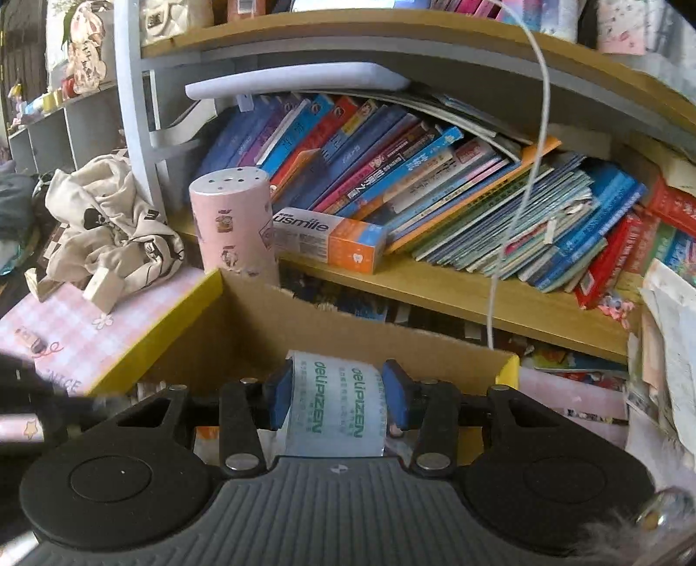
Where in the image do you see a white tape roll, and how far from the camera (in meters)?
[337,414], 0.119 meters

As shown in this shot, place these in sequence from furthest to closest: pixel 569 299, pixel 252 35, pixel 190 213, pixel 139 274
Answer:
pixel 190 213
pixel 139 274
pixel 569 299
pixel 252 35

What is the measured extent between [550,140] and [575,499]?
0.35 metres

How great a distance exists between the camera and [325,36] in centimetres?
30.6

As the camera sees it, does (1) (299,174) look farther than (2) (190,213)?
No

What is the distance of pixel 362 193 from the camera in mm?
388

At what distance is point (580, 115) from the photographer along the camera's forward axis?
28.2 cm

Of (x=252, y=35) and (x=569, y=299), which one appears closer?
(x=252, y=35)

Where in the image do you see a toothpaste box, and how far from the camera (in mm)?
(331, 244), 381 mm

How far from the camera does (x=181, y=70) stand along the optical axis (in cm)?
39.1

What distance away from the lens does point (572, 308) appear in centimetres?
33.9

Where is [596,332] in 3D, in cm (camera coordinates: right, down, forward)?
(32.2, 5.3, 30.6)

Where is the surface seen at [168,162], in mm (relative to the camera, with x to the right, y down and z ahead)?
(-259, -198, 428)

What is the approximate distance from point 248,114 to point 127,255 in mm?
264

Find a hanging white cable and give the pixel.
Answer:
[545, 102]

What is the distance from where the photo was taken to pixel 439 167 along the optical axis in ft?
1.09

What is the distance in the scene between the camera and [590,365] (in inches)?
15.54

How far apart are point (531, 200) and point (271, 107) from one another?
1.110ft

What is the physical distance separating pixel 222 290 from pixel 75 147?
71.4 centimetres

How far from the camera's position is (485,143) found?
305 millimetres
